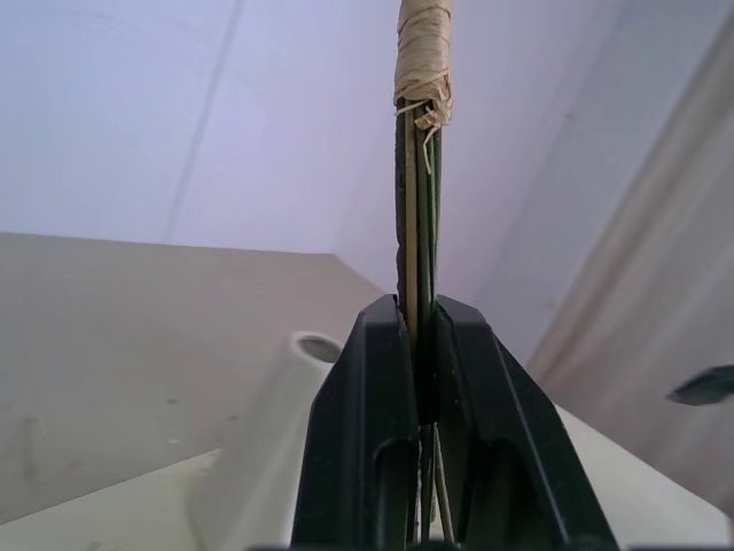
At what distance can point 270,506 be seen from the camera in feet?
0.845

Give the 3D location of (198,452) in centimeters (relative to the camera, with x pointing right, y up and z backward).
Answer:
(-12.8, -13.3, -34.4)

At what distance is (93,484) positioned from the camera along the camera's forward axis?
0.285 m

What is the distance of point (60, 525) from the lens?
0.255 metres

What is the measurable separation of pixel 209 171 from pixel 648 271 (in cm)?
116.3

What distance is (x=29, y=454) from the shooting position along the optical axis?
0.939 feet

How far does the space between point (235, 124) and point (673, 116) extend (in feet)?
3.719

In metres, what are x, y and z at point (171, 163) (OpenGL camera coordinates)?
(-0.264, 0.155, -0.610)

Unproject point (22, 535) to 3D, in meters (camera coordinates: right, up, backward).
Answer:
(-0.186, -0.139, -0.243)

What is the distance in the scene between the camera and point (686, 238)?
3.842 feet

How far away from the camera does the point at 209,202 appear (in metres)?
0.684

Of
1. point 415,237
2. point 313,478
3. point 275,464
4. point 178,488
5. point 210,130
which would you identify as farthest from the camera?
point 210,130

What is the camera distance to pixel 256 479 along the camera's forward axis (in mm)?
254

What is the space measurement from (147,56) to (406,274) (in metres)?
0.575

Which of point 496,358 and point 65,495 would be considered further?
point 65,495

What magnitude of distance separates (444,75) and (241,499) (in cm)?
25.2

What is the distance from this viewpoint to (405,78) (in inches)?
3.51

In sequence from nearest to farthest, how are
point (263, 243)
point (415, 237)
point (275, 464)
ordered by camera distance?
point (415, 237), point (275, 464), point (263, 243)

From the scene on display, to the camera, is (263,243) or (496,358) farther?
(263,243)

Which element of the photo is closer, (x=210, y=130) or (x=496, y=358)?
(x=496, y=358)

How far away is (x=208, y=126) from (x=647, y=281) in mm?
1187

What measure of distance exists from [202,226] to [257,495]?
52.0cm

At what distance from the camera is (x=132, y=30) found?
19.69 inches
